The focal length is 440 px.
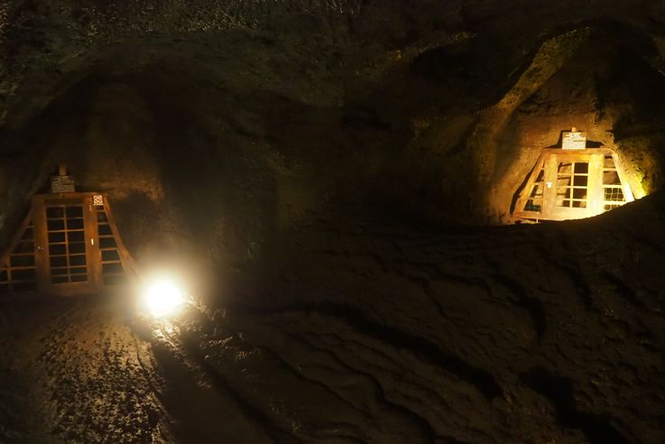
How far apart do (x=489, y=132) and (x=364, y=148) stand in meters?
2.25

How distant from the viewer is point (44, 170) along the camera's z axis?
707cm

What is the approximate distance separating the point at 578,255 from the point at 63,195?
7.64 meters

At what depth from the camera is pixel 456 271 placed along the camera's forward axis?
384 centimetres

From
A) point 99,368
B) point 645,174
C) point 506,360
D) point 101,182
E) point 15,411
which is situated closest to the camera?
point 506,360

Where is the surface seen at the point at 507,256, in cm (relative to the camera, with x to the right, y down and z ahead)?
(147, 29, 371)

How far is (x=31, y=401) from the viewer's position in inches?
165

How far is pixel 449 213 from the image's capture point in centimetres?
607

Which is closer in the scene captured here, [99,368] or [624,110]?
[99,368]

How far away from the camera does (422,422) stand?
3107 millimetres

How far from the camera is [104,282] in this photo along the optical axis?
7.93m

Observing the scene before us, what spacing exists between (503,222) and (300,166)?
394 cm

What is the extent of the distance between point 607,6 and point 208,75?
372 cm

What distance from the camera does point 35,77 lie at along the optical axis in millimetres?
3865

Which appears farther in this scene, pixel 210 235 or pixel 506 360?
pixel 210 235

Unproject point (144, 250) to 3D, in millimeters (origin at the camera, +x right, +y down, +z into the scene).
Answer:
(-3360, 509, 7922)

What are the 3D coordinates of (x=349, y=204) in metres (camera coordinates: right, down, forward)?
(0.20, -0.21, 5.25)

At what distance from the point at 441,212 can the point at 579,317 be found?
291 cm

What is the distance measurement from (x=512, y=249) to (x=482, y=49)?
6.34ft

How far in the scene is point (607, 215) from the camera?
3629mm

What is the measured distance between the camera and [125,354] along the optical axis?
201 inches

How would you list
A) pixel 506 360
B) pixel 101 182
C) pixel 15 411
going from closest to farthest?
pixel 506 360
pixel 15 411
pixel 101 182

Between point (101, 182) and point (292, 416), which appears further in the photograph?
point (101, 182)
